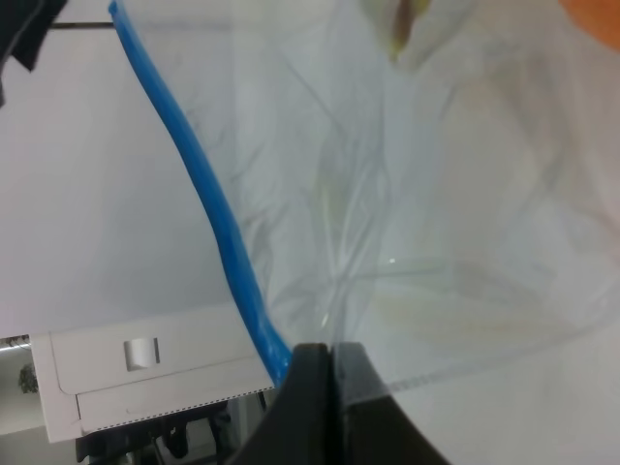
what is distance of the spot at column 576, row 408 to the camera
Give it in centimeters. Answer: 26.9 centimeters.
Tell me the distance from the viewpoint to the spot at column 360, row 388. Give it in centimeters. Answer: 9.5 centimeters.
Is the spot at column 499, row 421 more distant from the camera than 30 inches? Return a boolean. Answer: False
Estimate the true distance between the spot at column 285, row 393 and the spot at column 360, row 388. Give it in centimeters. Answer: 1.2 centimeters.
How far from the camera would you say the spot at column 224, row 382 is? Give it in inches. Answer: 45.7 inches.
